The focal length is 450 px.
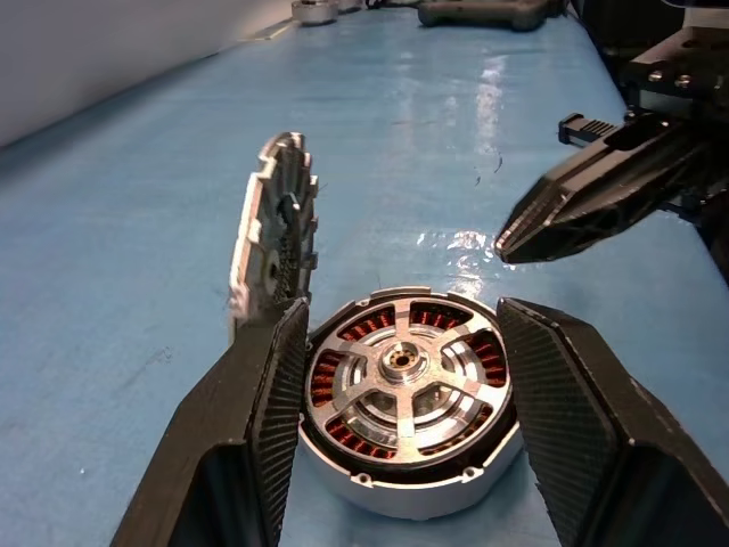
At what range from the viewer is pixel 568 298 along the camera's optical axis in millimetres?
241

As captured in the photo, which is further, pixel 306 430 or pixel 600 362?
pixel 306 430

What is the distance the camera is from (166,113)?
0.549m

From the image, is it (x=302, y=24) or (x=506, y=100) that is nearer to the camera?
(x=506, y=100)

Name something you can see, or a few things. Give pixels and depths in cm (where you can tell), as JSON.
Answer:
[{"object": "spoked rotor", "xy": [402, 370], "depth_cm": 17.9}, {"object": "lid", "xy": [273, 234]}, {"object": "motor housing", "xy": [400, 479], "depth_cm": 14.8}]

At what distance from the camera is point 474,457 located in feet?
0.494

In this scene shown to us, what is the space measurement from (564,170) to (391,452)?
12.0 centimetres

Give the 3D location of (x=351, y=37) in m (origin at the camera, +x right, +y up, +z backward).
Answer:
(-0.025, 0.431, -0.803)

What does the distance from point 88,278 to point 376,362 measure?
224mm

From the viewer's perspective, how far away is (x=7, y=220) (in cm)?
37.2

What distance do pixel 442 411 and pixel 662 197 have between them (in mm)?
112

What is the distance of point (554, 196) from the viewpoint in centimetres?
15.7

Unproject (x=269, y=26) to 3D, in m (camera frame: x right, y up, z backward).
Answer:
(-0.190, 0.496, -0.883)

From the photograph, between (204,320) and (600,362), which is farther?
(204,320)

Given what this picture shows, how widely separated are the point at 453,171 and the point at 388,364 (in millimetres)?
226

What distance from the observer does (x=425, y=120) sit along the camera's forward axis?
45.1 cm

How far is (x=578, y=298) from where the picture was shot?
0.790ft

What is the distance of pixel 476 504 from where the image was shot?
0.540 ft
